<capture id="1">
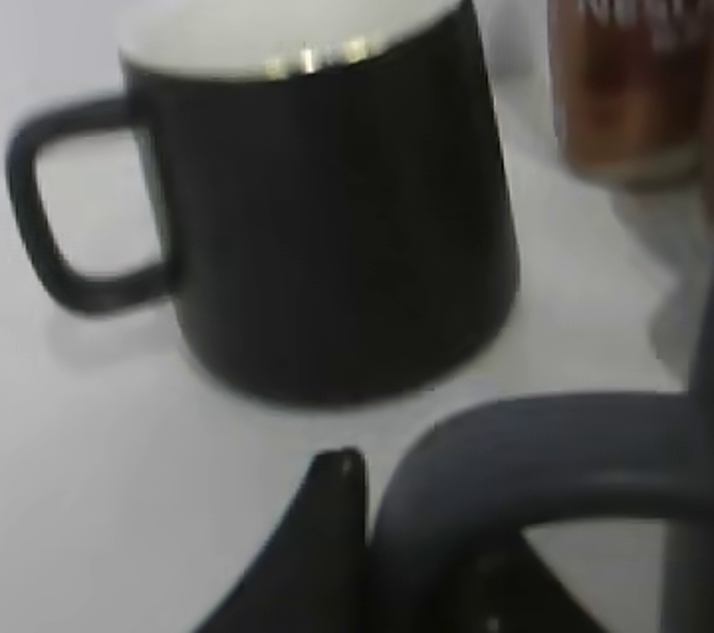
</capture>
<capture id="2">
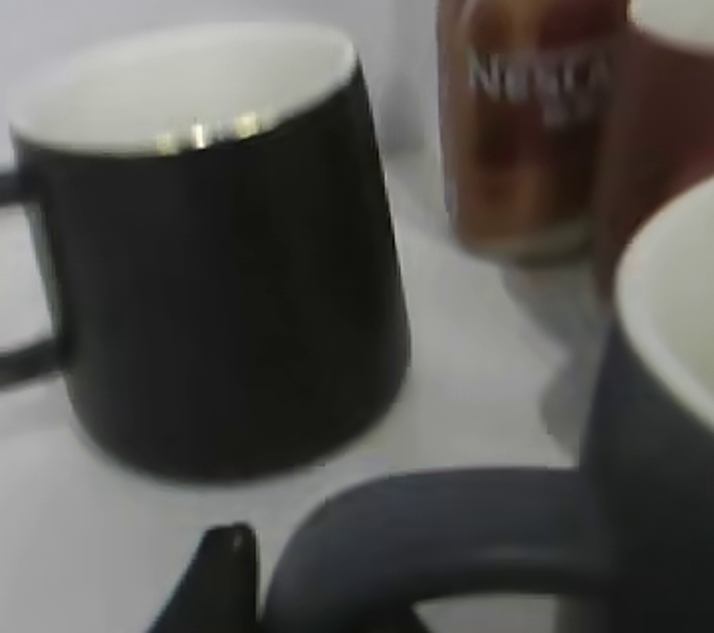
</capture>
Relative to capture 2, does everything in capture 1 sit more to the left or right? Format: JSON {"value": "right"}
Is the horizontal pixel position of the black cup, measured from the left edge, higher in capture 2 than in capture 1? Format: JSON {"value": "no"}
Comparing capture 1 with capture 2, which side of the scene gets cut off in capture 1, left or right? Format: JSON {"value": "right"}
